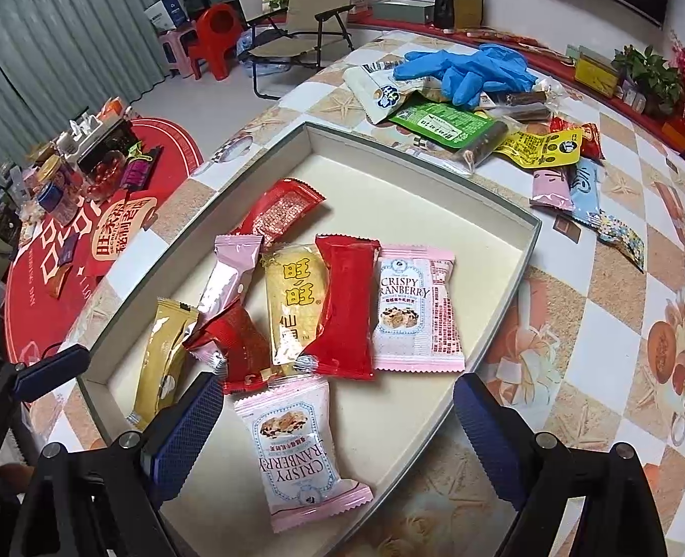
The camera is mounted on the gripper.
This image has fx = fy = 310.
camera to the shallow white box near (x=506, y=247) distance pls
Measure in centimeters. approx. 19.8 cm
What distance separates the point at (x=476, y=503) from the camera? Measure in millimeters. approx. 127 mm
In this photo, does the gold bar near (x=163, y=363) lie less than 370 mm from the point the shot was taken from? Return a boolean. true
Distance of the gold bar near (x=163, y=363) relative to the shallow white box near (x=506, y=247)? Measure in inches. approx. 9.5 in
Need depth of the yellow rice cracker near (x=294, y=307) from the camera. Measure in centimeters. approx. 17.9 cm
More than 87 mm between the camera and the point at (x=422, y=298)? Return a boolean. true
